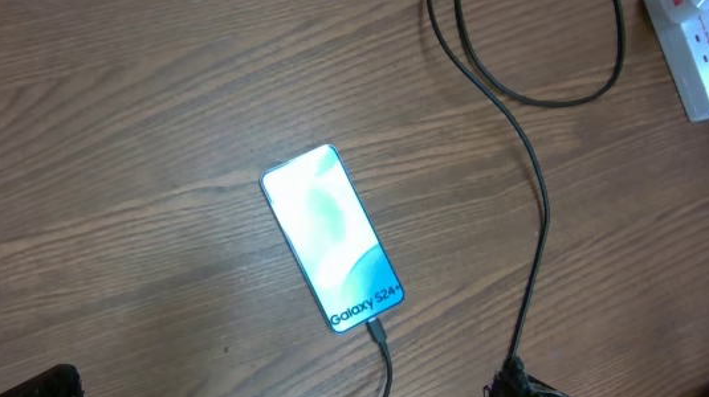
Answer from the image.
From the image, the width of the phone @ x=309, y=189 is estimated at 7.3 centimetres.
At full length, the phone @ x=309, y=189 measures close to 15.8 centimetres.
The camera sees the phone @ x=309, y=189 at a depth of 38.4 centimetres.
